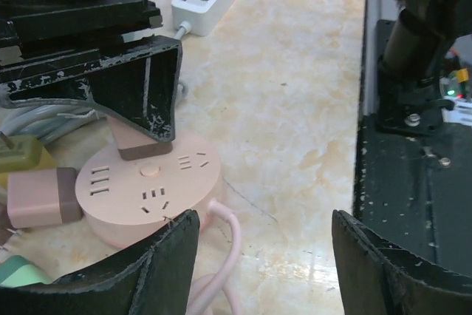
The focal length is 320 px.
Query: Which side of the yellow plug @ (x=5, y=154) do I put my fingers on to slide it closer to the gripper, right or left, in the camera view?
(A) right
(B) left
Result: (B) left
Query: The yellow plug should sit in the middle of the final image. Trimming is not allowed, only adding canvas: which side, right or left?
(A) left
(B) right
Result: (A) left
